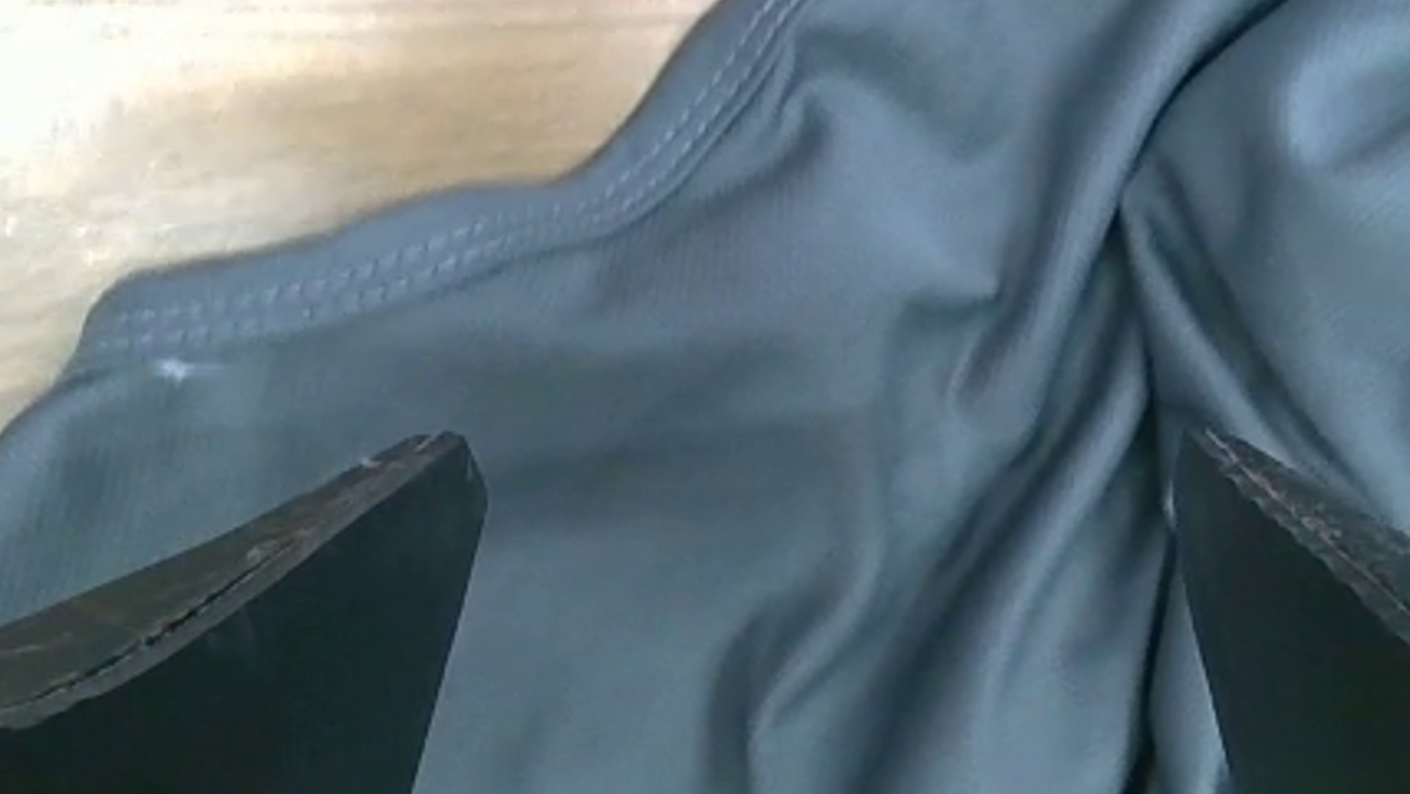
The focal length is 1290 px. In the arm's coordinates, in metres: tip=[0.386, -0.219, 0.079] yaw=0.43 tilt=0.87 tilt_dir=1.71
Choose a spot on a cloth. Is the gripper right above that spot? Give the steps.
Cloth: at (1345, 80)
Where the gripper would land: (717, 399)
Gap right in the picture ≈ 0.090 m
Gap up in the picture ≈ 0.049 m
Picture right, in the arm's axes = (cos(yaw), sin(yaw)) = (cos(0.43), sin(0.43)) = (0.909, 0.417)
Picture up, in the arm's axes = (-sin(yaw), cos(yaw)) = (-0.417, 0.909)
Move = gap right * picture right + gap up * picture up = 0.090 * (0.909, 0.417) + 0.049 * (-0.417, 0.909) = (0.061, 0.082) m
New position = tip + move = (0.386, -0.219) + (0.061, 0.082) = (0.447, -0.137) m
Length of the move = sqrt(0.061^2 + 0.082^2) = 0.102 m
Lined up (within 0.02 m)? 0.102 >= 0.02, so no
